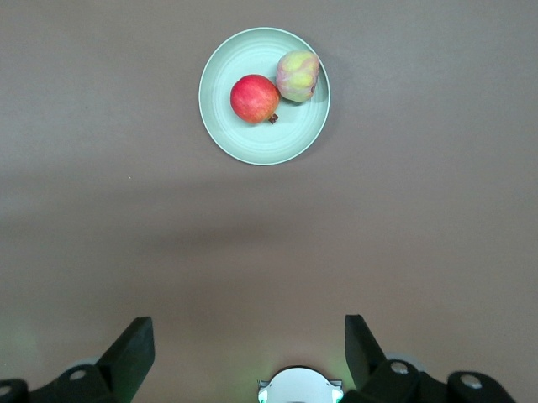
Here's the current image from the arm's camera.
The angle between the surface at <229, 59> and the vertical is 68°.
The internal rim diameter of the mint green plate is 21.2 cm.
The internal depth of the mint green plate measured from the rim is 1.7 cm.
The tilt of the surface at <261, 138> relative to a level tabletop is 5°.
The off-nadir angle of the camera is 16°.
